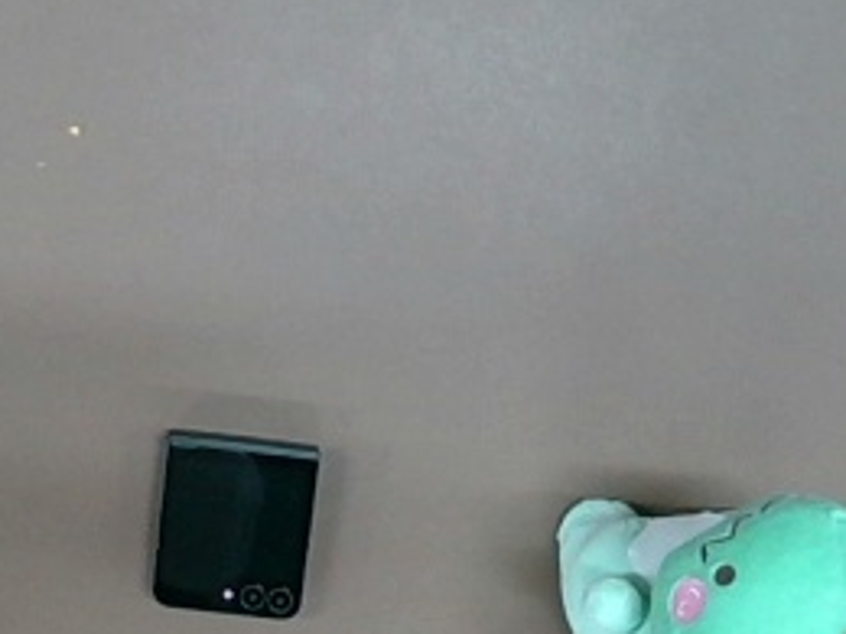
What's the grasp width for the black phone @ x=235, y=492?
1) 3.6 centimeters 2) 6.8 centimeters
2

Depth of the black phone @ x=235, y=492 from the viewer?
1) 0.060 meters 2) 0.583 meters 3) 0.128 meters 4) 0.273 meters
2

